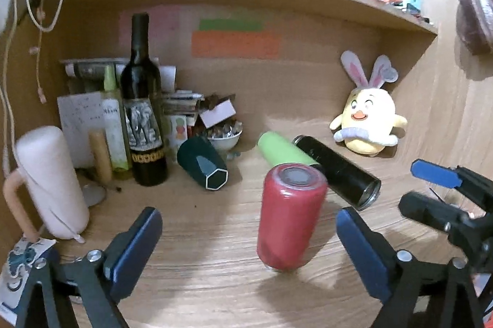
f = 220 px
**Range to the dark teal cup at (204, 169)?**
~356 mm.

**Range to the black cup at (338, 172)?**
~359 mm.

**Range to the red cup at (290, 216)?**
~183 mm.

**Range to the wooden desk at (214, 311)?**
~182 mm.

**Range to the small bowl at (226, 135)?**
~465 mm.

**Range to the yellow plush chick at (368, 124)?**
~475 mm.

